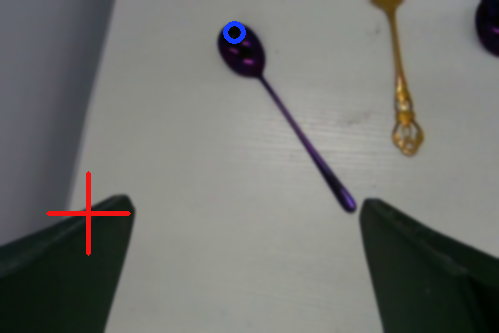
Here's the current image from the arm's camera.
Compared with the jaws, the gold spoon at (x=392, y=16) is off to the right.
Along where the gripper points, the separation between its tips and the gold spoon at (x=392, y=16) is 10.1 inches.
